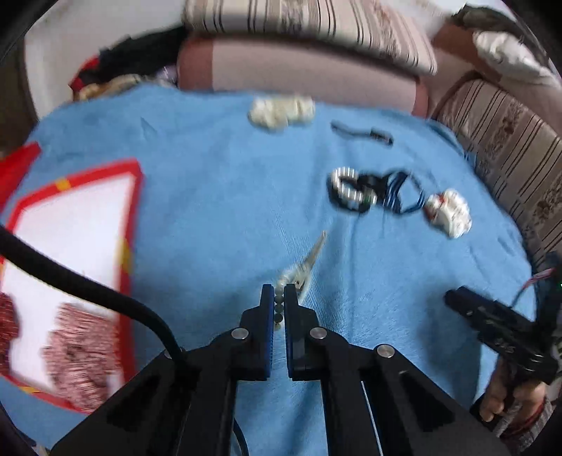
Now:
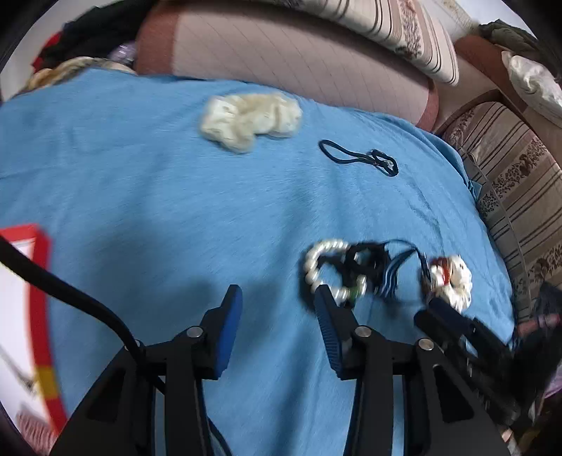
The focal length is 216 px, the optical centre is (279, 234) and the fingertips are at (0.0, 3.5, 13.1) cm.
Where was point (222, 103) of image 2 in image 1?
[262, 100]
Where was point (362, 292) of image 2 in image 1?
[373, 201]
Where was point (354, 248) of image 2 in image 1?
[363, 176]
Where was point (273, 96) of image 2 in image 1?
[294, 96]
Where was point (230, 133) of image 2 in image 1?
[270, 118]
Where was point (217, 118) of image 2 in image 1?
[261, 109]
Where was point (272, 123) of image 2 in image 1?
[297, 112]
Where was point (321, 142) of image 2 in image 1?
[332, 124]
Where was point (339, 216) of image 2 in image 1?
[350, 163]
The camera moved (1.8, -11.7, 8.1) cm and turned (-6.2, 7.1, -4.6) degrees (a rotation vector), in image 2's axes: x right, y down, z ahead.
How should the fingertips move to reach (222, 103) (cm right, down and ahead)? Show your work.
In image 1: (262, 100)
Lens distortion: too large to triangulate
Depth by eye ≈ 21.3 cm
Right of the camera ≈ -6.6 cm
Down from the camera ≈ -15.4 cm
Offset = (right, down, depth) - fingertips = (-6.6, -15.4, 21.3) - (0.0, 3.5, 13.1) = (-6.6, -18.9, 8.2) cm
Is that point where the fingertips would close? no
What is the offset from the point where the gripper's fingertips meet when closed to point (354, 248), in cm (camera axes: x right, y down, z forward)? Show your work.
In image 1: (363, 176)
Lens distortion: too large to triangulate
Depth by eye ≈ 18.9 cm
Right of the camera ≈ 6.8 cm
Down from the camera ≈ 1.2 cm
Offset = (right, down, depth) - fingertips = (6.8, 1.2, 18.9) - (0.0, 3.5, 13.1) = (6.8, -2.3, 5.8) cm
Is that point where the fingertips would close? no
